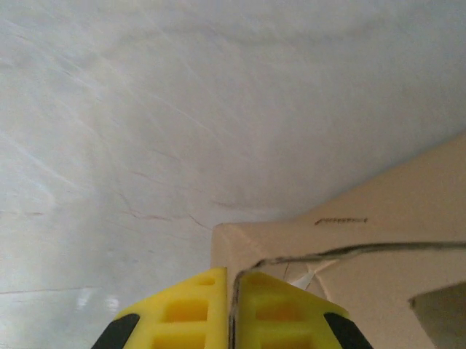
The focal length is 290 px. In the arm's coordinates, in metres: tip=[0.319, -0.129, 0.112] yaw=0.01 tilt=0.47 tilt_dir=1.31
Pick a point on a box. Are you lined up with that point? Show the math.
Box: at (386, 211)
Spot straight below the gripper: (210, 229)
Offset right in the picture ≈ 0.113 m
Offset up in the picture ≈ 0.011 m
Picture right, in the arm's axes = (cos(yaw), sin(yaw)) = (cos(0.01), sin(0.01)) = (1.000, 0.010)
Picture up, in the arm's axes = (-sin(yaw), cos(yaw)) = (-0.010, 1.000)
Move = offset right × picture right + offset up × picture up = 0.113 × (1.000, 0.010) + 0.011 × (-0.010, 1.000) = (0.113, 0.012) m
New position = tip + move = (0.319, -0.129) + (0.113, 0.012) = (0.432, -0.117) m
Length of the move = √(0.113² + 0.012²) = 0.114 m
Lined up (within 0.02 m)? 0.114 ≥ 0.02, so no
